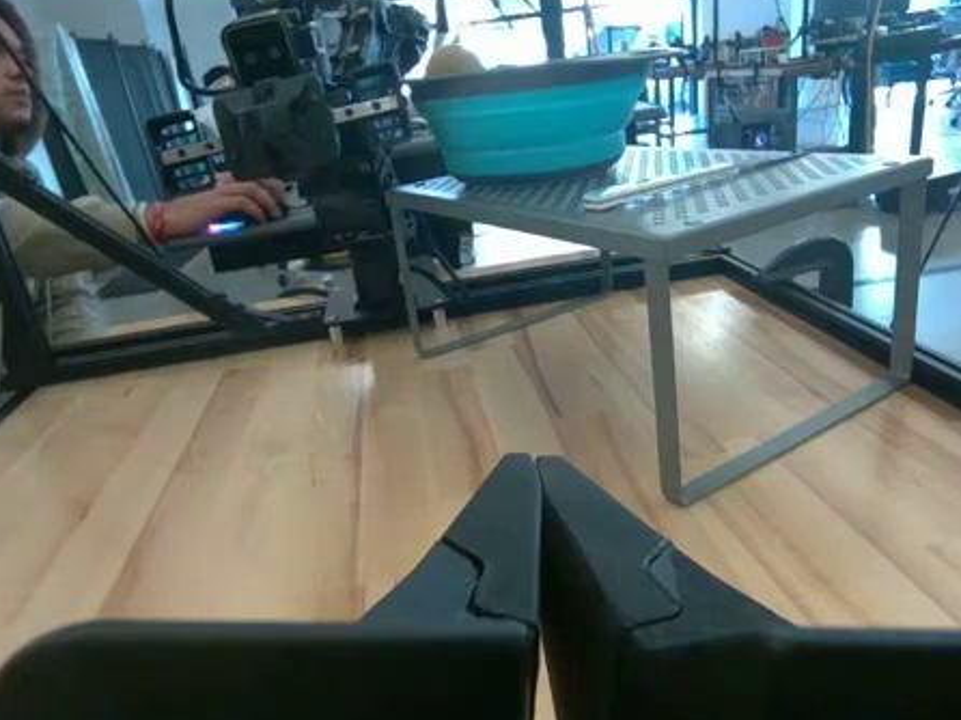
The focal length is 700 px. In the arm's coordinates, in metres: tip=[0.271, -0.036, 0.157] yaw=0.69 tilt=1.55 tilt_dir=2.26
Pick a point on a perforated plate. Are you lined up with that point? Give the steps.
Perforated plate: at (694, 216)
Going straight down, the gripper lands: below the image
Error right in the image ~ 0.100 m
Error up in the image ~ 0.269 m
Image right, in the arm's axes = (cos(yaw), sin(yaw)) = (cos(0.69), sin(0.69)) = (0.771, 0.637)
Image up, in the arm's axes = (-sin(yaw), cos(yaw)) = (-0.637, 0.771)
Move = error right * image right + error up * image up = 0.100 * (0.771, 0.637) + 0.269 * (-0.637, 0.771) = (-0.094, 0.271) m
New position = tip + move = (0.271, -0.036) + (-0.094, 0.271) = (0.177, 0.235) m
Distance to move = sqrt((-0.094)**2 + 0.271**2) = 0.287 m
Lined up (within 0.02 m)? 0.287 >= 0.02, so no
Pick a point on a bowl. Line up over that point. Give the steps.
Bowl: at (528, 121)
Going straight down, the gripper lands: below the image
Error right in the image ~ 0.028 m
Error up in the image ~ 0.401 m
Image right, in the arm's axes = (cos(yaw), sin(yaw)) = (cos(0.69), sin(0.69)) = (0.771, 0.637)
Image up, in the arm's axes = (-sin(yaw), cos(yaw)) = (-0.637, 0.771)
Move = error right * image right + error up * image up = 0.028 * (0.771, 0.637) + 0.401 * (-0.637, 0.771) = (-0.234, 0.327) m
New position = tip + move = (0.271, -0.036) + (-0.234, 0.327) = (0.037, 0.291) m
Distance to move = sqrt((-0.234)**2 + 0.327**2) = 0.402 m
Lined up to begin with (within 0.02 m)? 0.402 >= 0.02, so no
